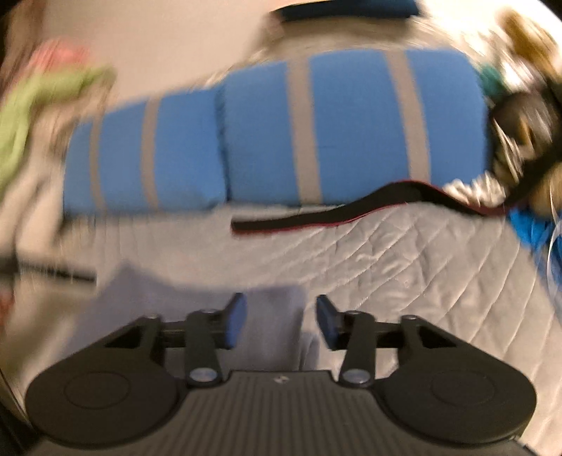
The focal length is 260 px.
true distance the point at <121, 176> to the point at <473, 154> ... 81.9 cm.
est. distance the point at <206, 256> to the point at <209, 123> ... 32.1 cm.
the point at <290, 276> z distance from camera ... 35.8 cm.
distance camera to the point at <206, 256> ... 43.1 cm.
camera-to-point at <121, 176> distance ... 58.3 cm.
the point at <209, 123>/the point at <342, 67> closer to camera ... The point at <342, 67>.
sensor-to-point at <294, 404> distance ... 4.7 cm.
